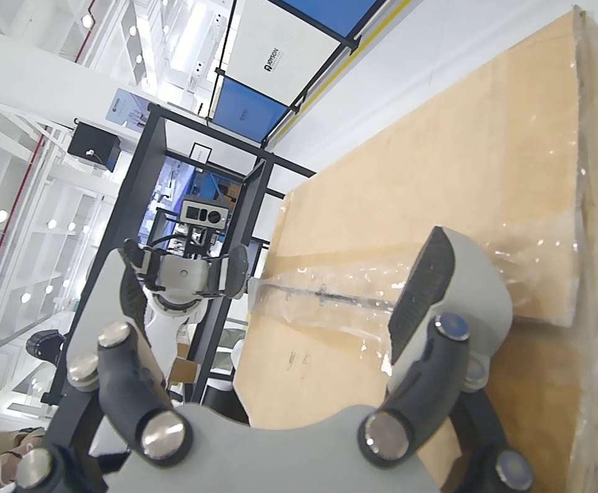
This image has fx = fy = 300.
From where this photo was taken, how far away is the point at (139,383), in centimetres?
about 6.9 centimetres
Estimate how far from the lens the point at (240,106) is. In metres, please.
about 3.111 metres
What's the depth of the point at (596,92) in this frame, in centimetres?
about 9.4 centimetres
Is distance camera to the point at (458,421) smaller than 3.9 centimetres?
nope
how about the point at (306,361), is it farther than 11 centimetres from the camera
yep
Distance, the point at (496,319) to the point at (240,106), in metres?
about 3.453 metres
